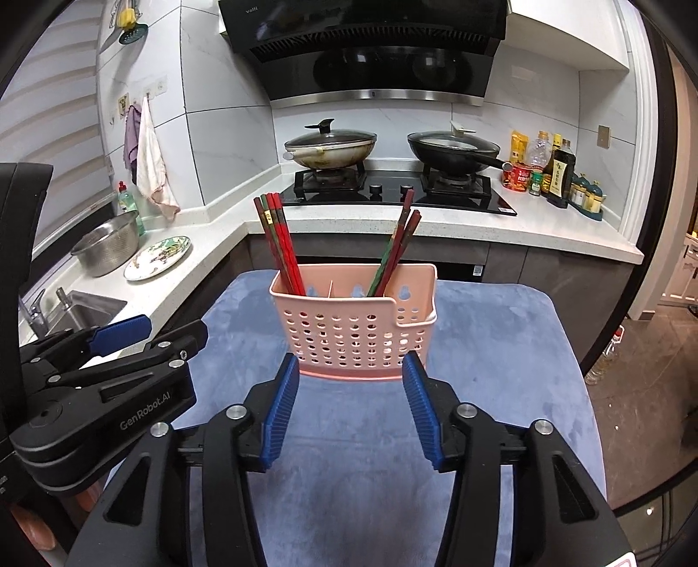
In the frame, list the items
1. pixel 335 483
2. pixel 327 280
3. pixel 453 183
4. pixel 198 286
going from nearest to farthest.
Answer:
1. pixel 335 483
2. pixel 327 280
3. pixel 198 286
4. pixel 453 183

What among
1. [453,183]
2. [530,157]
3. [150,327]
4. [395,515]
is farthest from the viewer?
[530,157]

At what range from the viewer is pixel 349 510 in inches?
8.72

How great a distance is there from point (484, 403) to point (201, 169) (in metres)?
0.885

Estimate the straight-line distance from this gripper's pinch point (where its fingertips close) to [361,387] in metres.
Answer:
0.241

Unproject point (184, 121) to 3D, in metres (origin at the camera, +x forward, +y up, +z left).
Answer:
(0.540, 0.484, 0.469)

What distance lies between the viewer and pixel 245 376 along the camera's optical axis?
14.61 inches

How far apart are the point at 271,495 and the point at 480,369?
1.068 ft

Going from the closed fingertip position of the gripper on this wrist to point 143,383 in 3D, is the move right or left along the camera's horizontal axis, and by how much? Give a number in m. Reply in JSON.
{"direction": "left", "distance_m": 0.074}

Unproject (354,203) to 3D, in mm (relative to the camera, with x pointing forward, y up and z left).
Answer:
(742, 255, -9)

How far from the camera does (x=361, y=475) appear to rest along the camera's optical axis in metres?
0.256

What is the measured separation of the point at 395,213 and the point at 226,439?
670mm

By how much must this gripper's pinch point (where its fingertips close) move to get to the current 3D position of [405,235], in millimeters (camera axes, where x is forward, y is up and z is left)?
(158, 100, -58)

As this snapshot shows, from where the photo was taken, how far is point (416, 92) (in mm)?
815

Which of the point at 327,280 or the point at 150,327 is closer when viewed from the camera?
the point at 150,327

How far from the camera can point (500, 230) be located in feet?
1.963

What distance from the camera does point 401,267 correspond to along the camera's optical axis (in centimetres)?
31.4

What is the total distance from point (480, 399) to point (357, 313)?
20.9cm

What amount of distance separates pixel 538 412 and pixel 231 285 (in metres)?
0.618

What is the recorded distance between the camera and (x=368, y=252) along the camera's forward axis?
2.354 feet

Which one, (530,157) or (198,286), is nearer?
(198,286)

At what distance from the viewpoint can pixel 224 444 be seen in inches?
2.41

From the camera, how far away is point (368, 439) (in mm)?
291

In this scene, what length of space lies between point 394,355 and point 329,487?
0.180 m

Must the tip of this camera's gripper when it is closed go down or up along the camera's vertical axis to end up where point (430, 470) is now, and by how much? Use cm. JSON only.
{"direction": "down", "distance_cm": 16.5}

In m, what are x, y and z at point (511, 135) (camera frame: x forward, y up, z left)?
(0.880, 0.692, -0.704)
